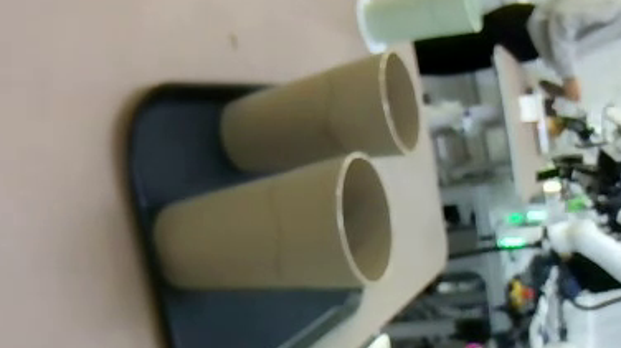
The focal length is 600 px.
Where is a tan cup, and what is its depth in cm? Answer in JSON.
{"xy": [357, 108], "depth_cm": 43.7}
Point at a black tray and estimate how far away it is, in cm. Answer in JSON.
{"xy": [232, 338], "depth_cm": 49.5}
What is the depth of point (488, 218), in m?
2.415
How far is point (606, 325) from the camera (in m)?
2.342
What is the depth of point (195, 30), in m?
0.482
